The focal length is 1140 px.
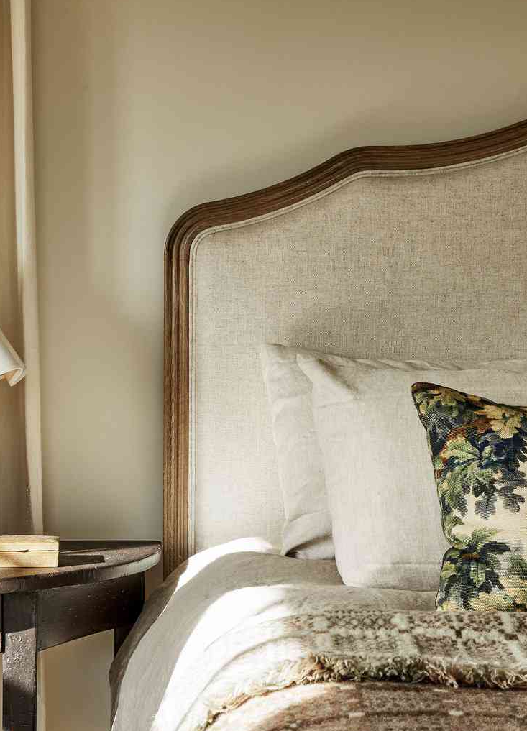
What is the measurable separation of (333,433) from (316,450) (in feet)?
0.55

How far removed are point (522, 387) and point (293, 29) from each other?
0.91 m

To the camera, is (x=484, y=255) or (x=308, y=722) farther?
(x=484, y=255)

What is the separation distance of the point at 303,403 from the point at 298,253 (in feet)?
1.04

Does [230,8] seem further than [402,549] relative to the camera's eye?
Yes

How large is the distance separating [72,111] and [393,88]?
651mm

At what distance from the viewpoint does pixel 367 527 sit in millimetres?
1794

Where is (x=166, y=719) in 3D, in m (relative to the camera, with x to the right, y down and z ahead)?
(-0.12, 0.45, 1.43)

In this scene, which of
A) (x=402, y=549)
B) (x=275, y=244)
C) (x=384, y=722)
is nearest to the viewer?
(x=384, y=722)

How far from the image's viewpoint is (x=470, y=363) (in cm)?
222

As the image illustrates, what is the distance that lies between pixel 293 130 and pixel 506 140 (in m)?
0.42

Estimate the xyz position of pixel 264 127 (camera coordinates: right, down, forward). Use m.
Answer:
(0.00, -0.48, 2.34)

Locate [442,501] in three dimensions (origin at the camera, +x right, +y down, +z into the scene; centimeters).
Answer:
(25, 19, 160)

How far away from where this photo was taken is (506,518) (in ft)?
5.03

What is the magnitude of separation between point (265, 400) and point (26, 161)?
0.65m

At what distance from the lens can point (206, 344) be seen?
7.28 ft

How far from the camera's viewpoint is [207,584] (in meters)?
1.82

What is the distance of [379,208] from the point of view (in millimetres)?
2252

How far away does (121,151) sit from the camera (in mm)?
2316

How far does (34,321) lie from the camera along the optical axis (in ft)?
7.21

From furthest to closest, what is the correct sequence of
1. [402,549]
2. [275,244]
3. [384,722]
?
1. [275,244]
2. [402,549]
3. [384,722]

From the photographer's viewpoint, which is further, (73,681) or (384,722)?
(73,681)

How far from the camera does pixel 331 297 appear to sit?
7.33ft
